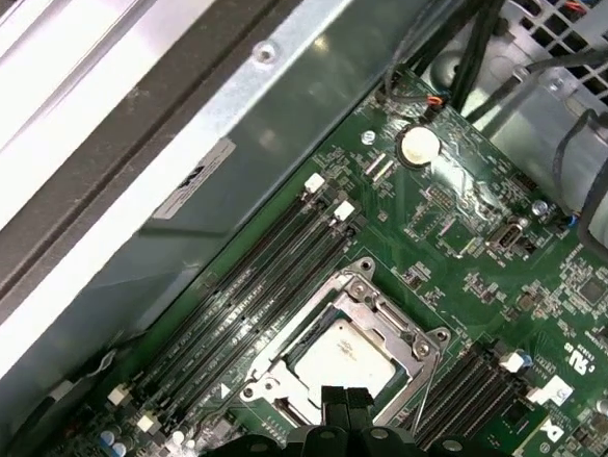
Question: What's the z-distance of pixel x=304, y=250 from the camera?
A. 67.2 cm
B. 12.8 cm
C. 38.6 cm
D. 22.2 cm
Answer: D.

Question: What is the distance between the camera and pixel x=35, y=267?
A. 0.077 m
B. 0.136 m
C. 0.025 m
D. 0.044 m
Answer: A.

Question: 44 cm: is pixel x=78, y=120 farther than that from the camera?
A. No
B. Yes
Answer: A.

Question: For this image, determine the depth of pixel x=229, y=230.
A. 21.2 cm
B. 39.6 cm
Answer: A.

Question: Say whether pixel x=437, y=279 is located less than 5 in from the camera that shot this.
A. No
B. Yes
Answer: A.

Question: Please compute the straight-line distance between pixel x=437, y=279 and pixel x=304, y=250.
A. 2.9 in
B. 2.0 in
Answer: A.

